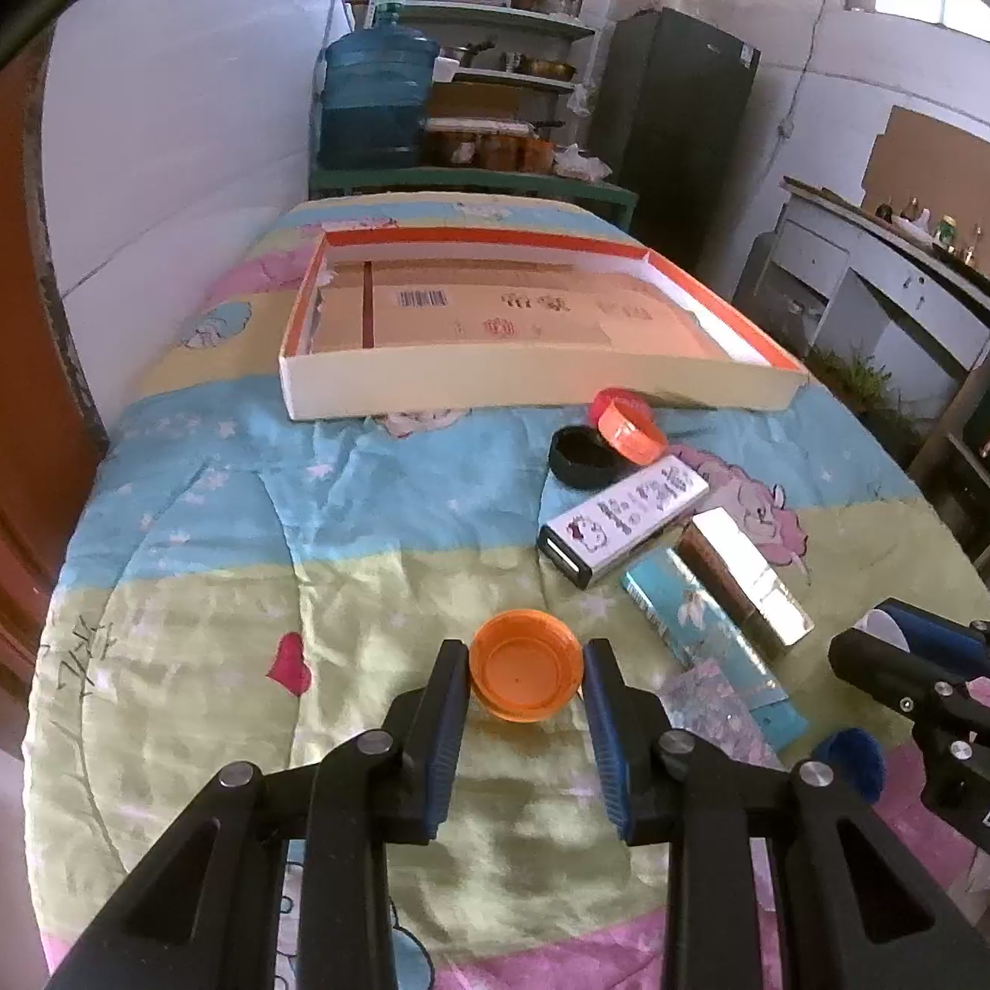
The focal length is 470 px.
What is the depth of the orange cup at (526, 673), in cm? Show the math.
Actual size ≈ 3.0 cm
Edges: (526, 609), (526, 722)
Apparent size = 722 - 609 = 113 px
Depth = focal length × actual size / apparent size = 470 × 3.0 / 113 = 12.5 cm
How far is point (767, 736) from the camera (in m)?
0.119
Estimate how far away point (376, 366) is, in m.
0.179
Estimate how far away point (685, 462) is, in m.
0.208
